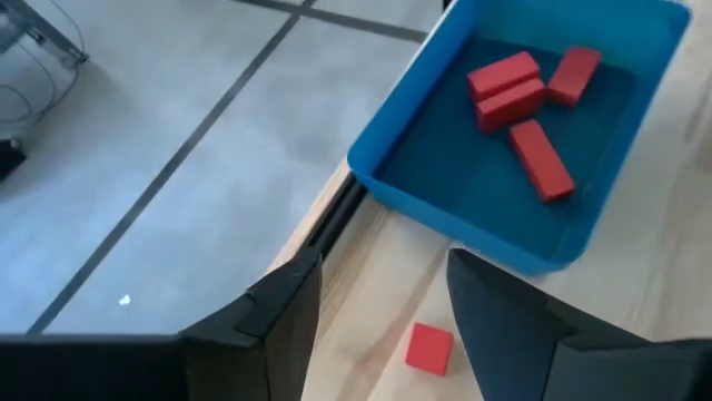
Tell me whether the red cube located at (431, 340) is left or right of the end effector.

right

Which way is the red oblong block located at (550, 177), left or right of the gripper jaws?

right

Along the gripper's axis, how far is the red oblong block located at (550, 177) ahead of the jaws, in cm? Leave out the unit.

19.5

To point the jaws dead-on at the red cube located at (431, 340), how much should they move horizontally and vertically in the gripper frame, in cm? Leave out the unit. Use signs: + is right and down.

(4.2, 12.5)

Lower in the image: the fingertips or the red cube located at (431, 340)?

the red cube located at (431, 340)

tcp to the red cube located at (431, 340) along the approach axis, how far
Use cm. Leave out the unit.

11.3

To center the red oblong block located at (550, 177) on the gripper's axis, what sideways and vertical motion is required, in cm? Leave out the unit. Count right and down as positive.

(15.1, 2.7)

